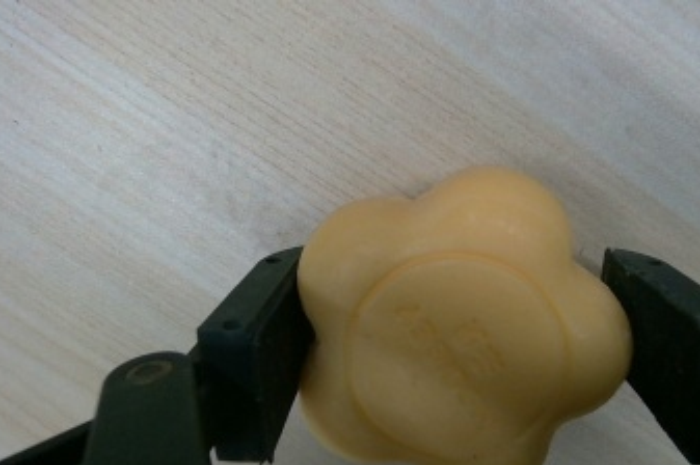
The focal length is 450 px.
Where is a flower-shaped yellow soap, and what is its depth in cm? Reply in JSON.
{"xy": [474, 347], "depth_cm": 7.1}
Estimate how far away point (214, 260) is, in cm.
11.4
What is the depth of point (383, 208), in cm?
7.9
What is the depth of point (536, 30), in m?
0.101
